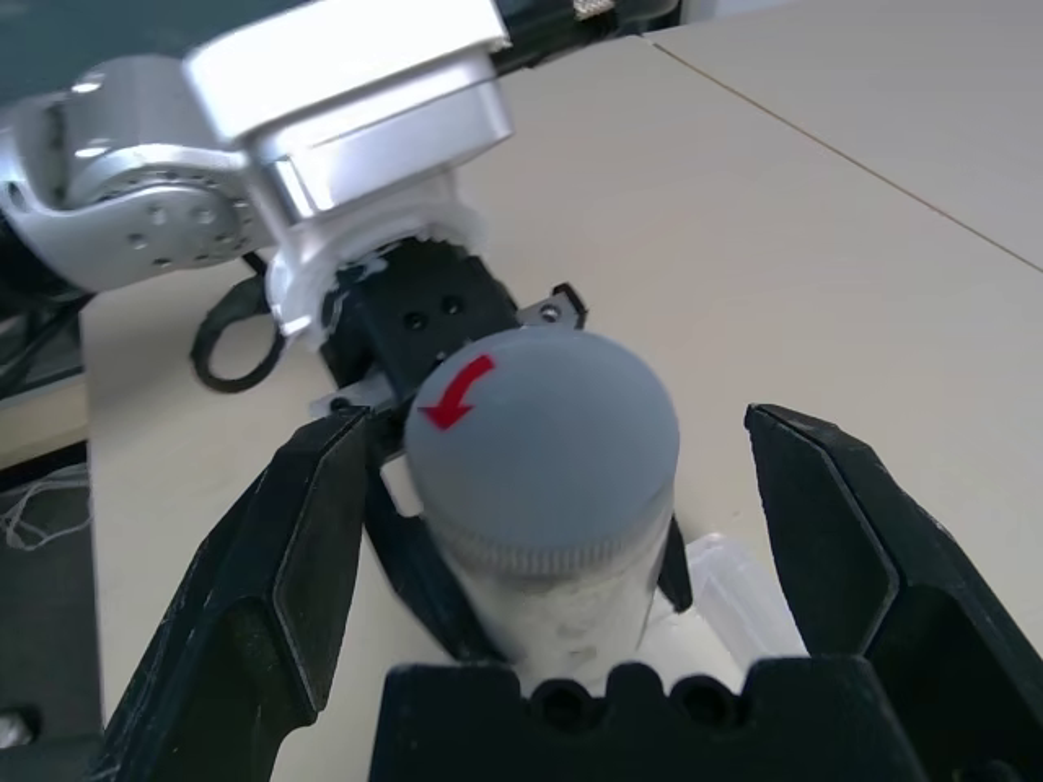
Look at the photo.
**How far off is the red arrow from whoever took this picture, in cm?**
12.5

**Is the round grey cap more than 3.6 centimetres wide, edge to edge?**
Yes

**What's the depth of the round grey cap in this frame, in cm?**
11.7

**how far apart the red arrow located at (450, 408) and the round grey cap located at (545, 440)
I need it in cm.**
2.1

